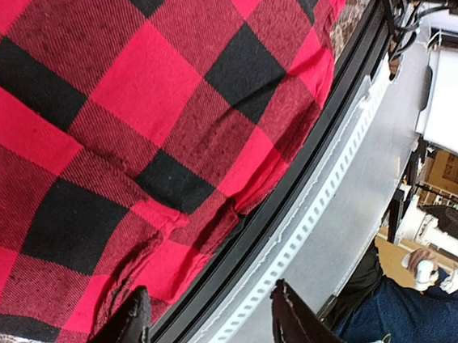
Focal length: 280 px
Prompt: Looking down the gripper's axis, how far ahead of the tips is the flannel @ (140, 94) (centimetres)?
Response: Roughly 5 centimetres.

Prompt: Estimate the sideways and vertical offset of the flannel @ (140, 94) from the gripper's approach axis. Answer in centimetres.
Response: Shift 3 centimetres to the left and 6 centimetres up.

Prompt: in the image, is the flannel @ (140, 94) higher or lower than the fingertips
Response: The flannel @ (140, 94) is higher in the image.

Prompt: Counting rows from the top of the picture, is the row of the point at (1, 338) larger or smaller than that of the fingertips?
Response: The row number is larger for the point at (1, 338).

